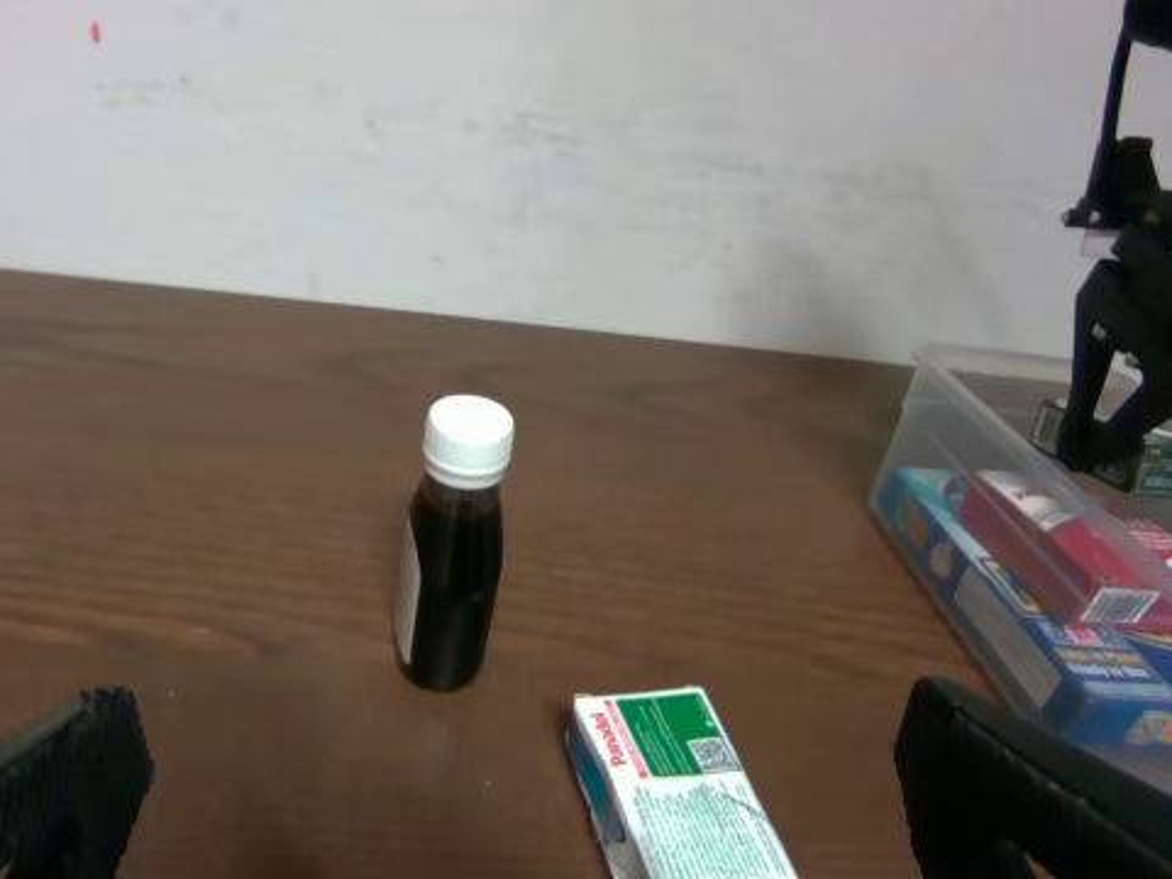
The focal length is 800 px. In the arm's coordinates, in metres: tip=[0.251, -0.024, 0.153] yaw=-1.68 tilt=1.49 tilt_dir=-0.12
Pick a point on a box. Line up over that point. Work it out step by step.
Box: pixel (680, 819)
Going straight down, the gripper lands: below the image
Error right in the image ≈ 0.079 m
Error up in the image ≈ 0.084 m
Image right, in the arm's axes = (cos(yaw), sin(yaw)) = (cos(-1.68), sin(-1.68)) = (-0.109, -0.994)
Image up, in the arm's axes = (-sin(yaw), cos(yaw)) = (0.994, -0.109)
Move = error right × image right + error up × image up = 0.079 × (-0.109, -0.994) + 0.084 × (0.994, -0.109) = (0.075, -0.088) m
New position = tip + move = (0.251, -0.024) + (0.075, -0.088) = (0.326, -0.112) m
Distance to move = √(0.075² + (-0.088)²) = 0.116 m
Lined up before the move (within 0.02 m)? 0.116 ≥ 0.02, so no
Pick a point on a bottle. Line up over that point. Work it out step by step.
Bottle: pixel (452, 550)
Going straight down, the gripper lands: below the image
Error right in the image ≈ 0.000 m
Error up in the image ≈ 0.154 m
Image right, in the arm's axes = (cos(yaw), sin(yaw)) = (cos(-1.68), sin(-1.68)) = (-0.109, -0.994)
Image up, in the arm's axes = (-sin(yaw), cos(yaw)) = (0.994, -0.109)
Move = error right × image right + error up × image up = 0.000 × (-0.109, -0.994) + 0.154 × (0.994, -0.109) = (0.153, -0.017) m
New position = tip + move = (0.251, -0.024) + (0.153, -0.017) = (0.404, -0.041) m
Distance to move = √(0.153² + (-0.017)²) = 0.154 m
Lined up before the move (within 0.02 m)? 0.154 ≥ 0.02, so no
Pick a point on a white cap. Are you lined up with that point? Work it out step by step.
White cap: pixel (467, 440)
Going straight down, the gripper lands: below the image
Error right in the image ≈ -0.001 m
Error up in the image ≈ 0.158 m
Image right, in the arm's axes = (cos(yaw), sin(yaw)) = (cos(-1.68), sin(-1.68)) = (-0.109, -0.994)
Image up, in the arm's axes = (-sin(yaw), cos(yaw)) = (0.994, -0.109)
Move = error right × image right + error up × image up = -0.001 × (-0.109, -0.994) + 0.158 × (0.994, -0.109) = (0.157, -0.016) m
New position = tip + move = (0.251, -0.024) + (0.157, -0.016) = (0.408, -0.040) m
Distance to move = √(0.157² + (-0.016)²) = 0.158 m
Lined up (within 0.02 m)? 0.158 ≥ 0.02, so no
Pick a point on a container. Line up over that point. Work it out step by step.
Container: pixel (1158, 697)
Going straight down, the gripper lands: below the image
Error right in the image ≈ 0.289 m
Error up in the image ≈ 0.153 m
Image right, in the arm's axes = (cos(yaw), sin(yaw)) = (cos(-1.68), sin(-1.68)) = (-0.109, -0.994)
Image up, in the arm's axes = (-sin(yaw), cos(yaw)) = (0.994, -0.109)
Move = error right × image right + error up × image up = 0.289 × (-0.109, -0.994) + 0.153 × (0.994, -0.109) = (0.121, -0.304) m
New position = tip + move = (0.251, -0.024) + (0.121, -0.304) = (0.372, -0.328) m
Distance to move = √(0.121² + (-0.304)²) = 0.327 m
Lined up before the move (within 0.02 m)? 0.327 ≥ 0.02, so no
